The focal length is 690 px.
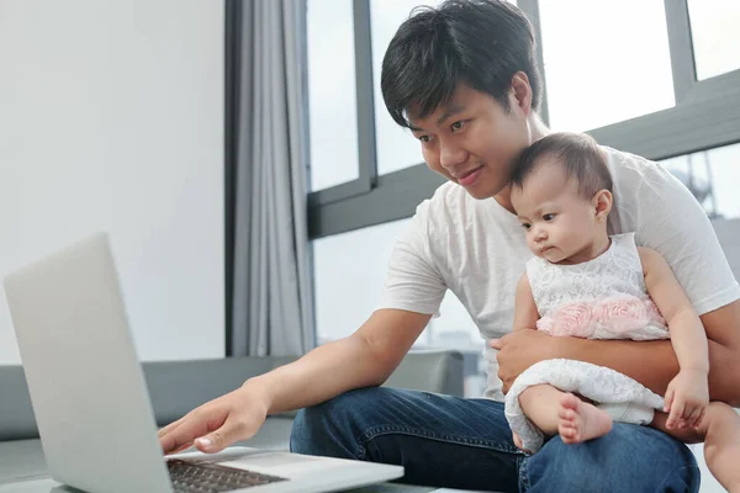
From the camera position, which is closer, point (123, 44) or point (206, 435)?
point (206, 435)

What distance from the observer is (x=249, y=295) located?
10.3 feet

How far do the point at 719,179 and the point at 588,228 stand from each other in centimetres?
93

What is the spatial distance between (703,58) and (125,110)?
2.12m

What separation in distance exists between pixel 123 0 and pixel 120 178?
744mm

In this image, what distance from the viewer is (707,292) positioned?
1035 mm

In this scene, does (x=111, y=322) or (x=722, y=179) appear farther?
(x=722, y=179)

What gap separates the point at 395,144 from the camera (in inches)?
111

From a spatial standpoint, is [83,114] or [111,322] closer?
[111,322]

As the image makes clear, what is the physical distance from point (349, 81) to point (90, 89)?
42.1 inches

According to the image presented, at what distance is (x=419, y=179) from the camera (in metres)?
2.48

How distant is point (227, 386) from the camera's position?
2500 millimetres

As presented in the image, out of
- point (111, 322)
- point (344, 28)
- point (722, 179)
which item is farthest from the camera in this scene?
point (344, 28)

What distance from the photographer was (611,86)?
6.79ft

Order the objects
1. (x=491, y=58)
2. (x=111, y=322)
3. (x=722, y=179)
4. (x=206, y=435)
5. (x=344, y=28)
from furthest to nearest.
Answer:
(x=344, y=28), (x=722, y=179), (x=491, y=58), (x=206, y=435), (x=111, y=322)

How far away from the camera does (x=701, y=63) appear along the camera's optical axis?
1845 millimetres

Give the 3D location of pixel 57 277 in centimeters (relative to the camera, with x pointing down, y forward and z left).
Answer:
(3, 71, 32)

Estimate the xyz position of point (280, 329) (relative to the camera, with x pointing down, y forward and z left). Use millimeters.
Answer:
(351, 2924, 377)

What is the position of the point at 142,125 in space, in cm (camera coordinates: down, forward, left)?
(-50, 286, 94)

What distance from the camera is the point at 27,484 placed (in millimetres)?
938

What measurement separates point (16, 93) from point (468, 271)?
2.00 meters

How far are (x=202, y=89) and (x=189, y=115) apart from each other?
0.51ft

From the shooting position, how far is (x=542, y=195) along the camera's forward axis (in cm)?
110
